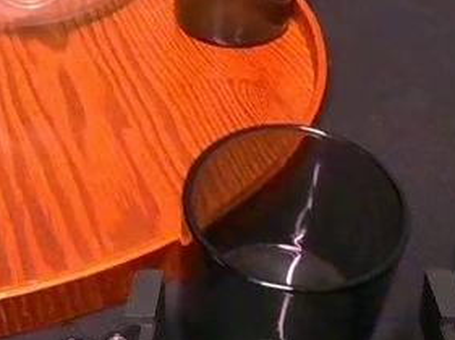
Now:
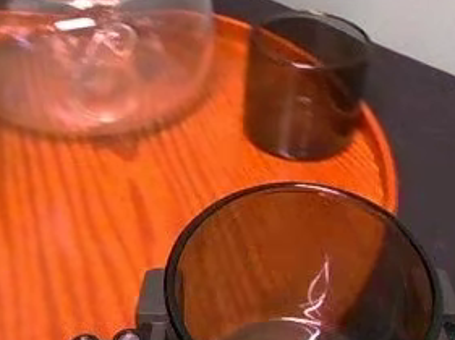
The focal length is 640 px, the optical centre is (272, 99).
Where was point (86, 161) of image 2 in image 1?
[14, 51]
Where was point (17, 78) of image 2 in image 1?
out of view
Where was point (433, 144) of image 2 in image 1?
[363, 30]
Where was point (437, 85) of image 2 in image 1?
out of view
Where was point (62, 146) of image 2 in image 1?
out of view
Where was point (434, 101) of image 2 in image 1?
out of view
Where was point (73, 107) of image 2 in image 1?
out of view
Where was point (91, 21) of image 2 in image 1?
out of view
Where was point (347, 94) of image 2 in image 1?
out of view
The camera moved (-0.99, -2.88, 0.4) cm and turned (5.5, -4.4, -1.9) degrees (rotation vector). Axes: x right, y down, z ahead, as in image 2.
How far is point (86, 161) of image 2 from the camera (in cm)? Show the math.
Same point in image 1: (14, 51)
Lens distortion: small
Without the rotation = (14, 51) rotated by (-5.5, 4.4, 1.9) degrees = (71, 106)
Parallax in y = 106 − 161 = -55 px
Pixels from centre = 106 − 99 = 7 px
Depth = (focal length × move down − pixels from centre × move ahead) ÷ parallax = (640 × (-2.88) − 7 × 0.4) ÷ (-55) = (-1843.2 − 2.8) ÷ (-55) = -1846 ÷ (-55) = 33.6 cm
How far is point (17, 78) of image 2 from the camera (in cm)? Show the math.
Same point in image 1: out of view, so can't triangulate
Depth ≈ 31.6 cm
